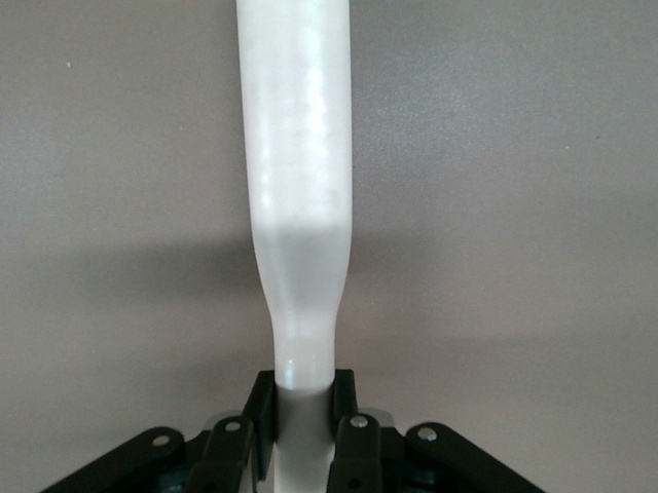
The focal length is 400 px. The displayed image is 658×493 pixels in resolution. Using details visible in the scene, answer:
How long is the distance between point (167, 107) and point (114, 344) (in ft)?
0.409

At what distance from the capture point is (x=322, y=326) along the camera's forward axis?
153mm

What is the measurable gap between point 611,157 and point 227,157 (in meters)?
0.180

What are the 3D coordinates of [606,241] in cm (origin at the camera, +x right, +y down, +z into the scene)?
(13.2, -0.3, 18.9)

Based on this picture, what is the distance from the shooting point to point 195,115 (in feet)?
0.613

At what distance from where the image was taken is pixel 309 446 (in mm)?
152

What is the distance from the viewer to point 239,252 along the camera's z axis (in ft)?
0.646

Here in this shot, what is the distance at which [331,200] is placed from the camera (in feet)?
0.477

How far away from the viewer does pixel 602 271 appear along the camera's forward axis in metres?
0.192

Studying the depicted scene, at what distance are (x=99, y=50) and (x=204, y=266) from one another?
11.2 centimetres

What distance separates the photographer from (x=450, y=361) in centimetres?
20.1

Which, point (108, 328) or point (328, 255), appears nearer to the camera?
point (328, 255)

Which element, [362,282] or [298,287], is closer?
[298,287]

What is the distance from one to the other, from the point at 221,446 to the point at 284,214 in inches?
3.00

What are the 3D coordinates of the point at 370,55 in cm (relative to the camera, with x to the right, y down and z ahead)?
(1.7, -8.6, 17.8)

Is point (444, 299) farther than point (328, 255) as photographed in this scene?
Yes

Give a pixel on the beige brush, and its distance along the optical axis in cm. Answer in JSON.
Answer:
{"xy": [297, 205], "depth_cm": 14.2}

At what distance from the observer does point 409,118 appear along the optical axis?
182 mm
